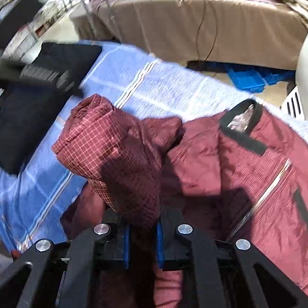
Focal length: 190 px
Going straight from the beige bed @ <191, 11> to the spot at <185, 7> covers 0.035m.
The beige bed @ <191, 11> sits 0.756m from the camera.
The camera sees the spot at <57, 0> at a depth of 2.448m.
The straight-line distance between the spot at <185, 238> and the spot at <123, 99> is 0.439m.
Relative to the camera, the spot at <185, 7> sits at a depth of 0.742m.
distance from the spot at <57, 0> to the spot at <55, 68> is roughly 3.629m
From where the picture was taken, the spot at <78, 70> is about 0.519m away.
